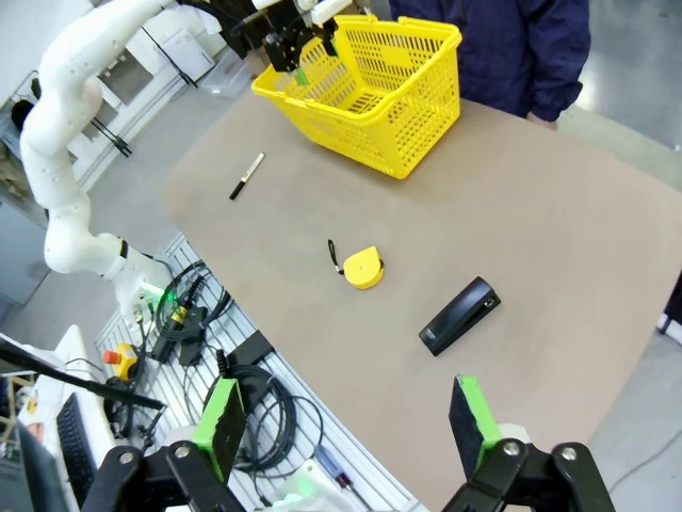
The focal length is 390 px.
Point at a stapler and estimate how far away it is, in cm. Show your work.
Location: (476, 299)
Edges: (426, 346), (490, 287)
Apparent size = √((490 - 426)² + (346 - 287)²) = 87 px
Real size ≈ 11.1 cm
Distance = focal length × real size / apparent size = 390 × 11.1 / 87 = 49.8 cm
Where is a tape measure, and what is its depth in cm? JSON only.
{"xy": [363, 267], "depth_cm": 59.5}
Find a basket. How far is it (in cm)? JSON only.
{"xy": [382, 114], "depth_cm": 50.7}
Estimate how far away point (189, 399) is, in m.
0.829
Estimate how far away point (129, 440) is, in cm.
83.9
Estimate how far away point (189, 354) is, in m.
0.876
